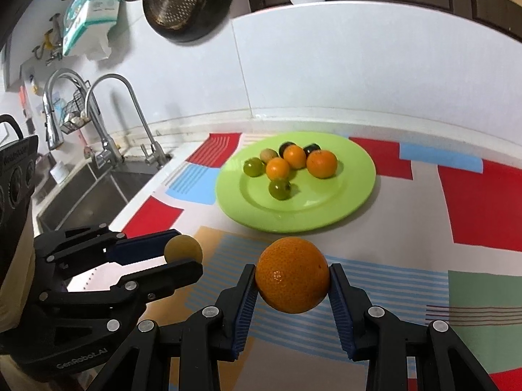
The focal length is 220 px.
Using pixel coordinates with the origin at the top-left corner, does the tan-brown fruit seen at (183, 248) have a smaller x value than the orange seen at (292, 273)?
Yes.
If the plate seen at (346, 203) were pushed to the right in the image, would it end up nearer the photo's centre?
No.
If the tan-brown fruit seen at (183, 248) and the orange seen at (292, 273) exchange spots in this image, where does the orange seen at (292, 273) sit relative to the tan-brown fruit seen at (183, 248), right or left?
Left.
